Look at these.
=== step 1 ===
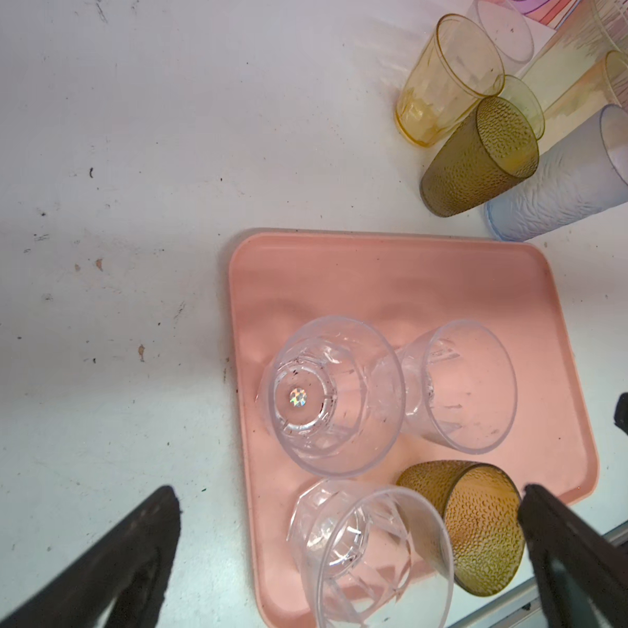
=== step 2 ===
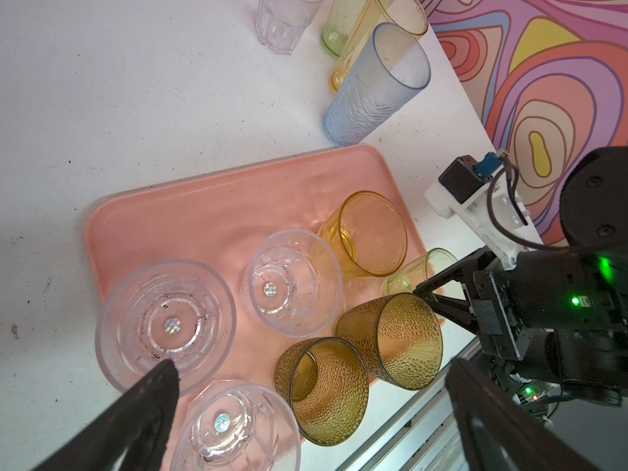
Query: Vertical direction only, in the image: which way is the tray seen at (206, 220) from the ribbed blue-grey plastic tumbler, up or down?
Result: Down
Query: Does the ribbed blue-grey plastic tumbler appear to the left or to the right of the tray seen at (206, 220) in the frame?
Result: Right
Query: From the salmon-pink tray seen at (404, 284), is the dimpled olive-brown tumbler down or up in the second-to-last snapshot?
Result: Up
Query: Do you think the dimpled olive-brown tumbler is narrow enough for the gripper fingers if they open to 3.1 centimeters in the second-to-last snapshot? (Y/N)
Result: N
